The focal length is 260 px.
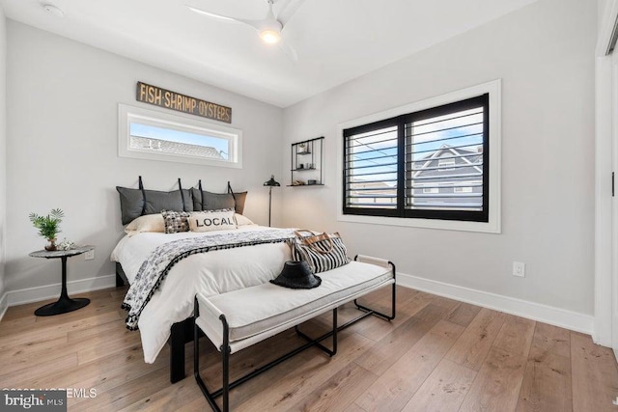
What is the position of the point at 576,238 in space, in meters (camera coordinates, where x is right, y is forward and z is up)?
(2.10, 2.02, -0.26)

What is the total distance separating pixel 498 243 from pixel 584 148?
0.96m

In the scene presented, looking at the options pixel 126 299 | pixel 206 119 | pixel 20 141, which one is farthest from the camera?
pixel 206 119

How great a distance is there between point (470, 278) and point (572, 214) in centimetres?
95

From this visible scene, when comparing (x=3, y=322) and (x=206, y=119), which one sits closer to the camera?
(x=3, y=322)

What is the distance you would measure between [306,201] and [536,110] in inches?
115

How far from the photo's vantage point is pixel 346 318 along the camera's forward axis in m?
2.21

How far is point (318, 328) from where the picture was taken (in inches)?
80.5

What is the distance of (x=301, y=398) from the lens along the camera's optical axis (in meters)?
1.32

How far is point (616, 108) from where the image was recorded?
1.68 metres

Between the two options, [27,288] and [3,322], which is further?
[27,288]

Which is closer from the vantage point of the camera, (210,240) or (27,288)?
(210,240)

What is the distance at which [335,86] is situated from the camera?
149 inches

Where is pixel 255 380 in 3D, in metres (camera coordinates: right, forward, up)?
(-0.30, 1.45, -0.98)

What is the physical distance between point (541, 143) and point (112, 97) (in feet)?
14.3

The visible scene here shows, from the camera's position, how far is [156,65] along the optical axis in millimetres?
3244

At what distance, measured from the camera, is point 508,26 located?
7.59 ft

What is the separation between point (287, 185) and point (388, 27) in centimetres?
276

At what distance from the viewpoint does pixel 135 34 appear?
104 inches

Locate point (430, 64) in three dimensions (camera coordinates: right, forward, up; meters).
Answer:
(1.32, 2.82, 1.55)

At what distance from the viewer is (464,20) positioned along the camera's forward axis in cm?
241

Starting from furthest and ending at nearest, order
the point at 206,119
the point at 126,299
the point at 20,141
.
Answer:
1. the point at 206,119
2. the point at 20,141
3. the point at 126,299

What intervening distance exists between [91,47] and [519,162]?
451cm
